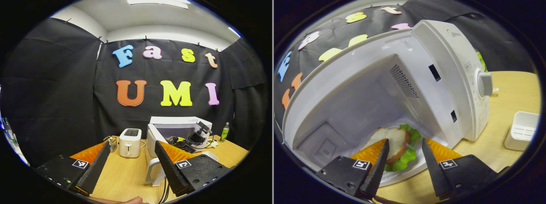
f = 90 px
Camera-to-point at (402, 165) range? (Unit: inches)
3.9 inches
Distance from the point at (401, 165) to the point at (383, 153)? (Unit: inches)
1.4 inches
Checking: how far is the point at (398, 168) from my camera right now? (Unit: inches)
3.7 inches
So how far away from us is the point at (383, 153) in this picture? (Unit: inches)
3.7 inches
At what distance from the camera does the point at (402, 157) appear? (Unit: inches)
4.3 inches
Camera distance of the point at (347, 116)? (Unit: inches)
9.5 inches
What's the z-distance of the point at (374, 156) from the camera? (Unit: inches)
3.1 inches
